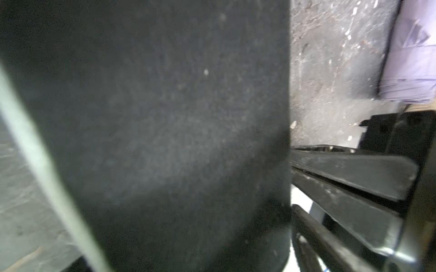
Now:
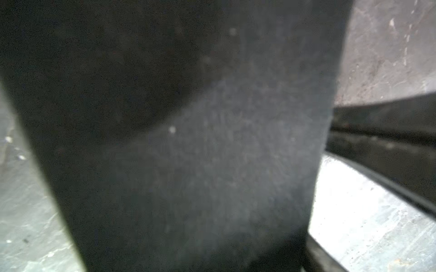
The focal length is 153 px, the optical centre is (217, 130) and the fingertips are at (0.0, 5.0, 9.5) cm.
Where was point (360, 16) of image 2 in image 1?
[317, 50]
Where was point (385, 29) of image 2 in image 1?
[326, 64]
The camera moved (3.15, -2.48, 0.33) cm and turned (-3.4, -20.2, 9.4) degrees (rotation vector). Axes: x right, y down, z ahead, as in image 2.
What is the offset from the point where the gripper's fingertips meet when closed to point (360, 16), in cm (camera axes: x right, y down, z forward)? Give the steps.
Match in image 1: (317, 50)
Lens distortion: small
Corrected for the turn = (317, 50) rotated by (3.4, 20.2, -9.4) degrees = (405, -24)
Shift in x = 405 - 360 = 45 px
Pixels from centre = 405 - 217 = 188 px
Depth = (focal length × move right - pixels from centre × move ahead) / shift = (153 × 3.15 - 188 × 0.33) / 45 = (481.95 - 62.04) / 45 = 419.91 / 45 = 9.3 cm
Right of the camera ≈ 8.8 cm
Down from the camera ≈ -6.5 cm
From the fingertips = (right, down, depth) - fingertips = (8.8, -6.5, 9.3) - (0.0, 5.0, 9.5) = (8.8, -11.5, -0.2) cm
Between the fingers? no
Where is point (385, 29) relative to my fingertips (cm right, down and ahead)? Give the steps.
Match in image 1: (326, 64)
Lens distortion: small
Corrected for the turn = (326, 64) rotated by (3.4, 20.2, -9.4) degrees = (426, -10)
Shift in x = 426 - 385 = 41 px
Pixels from centre = 426 - 217 = 209 px
Depth = (focal length × move right - pixels from centre × move ahead) / shift = (153 × 3.15 - 209 × 0.33) / 41 = (481.95 - 68.97) / 41 = 412.98 / 41 = 10.1 cm
Right of the camera ≈ 11.2 cm
Down from the camera ≈ -6.3 cm
From the fingertips = (right, down, depth) - fingertips = (11.2, -6.3, 10.1) - (0.0, 5.0, 9.5) = (11.2, -11.3, 0.6) cm
Between the fingers? no
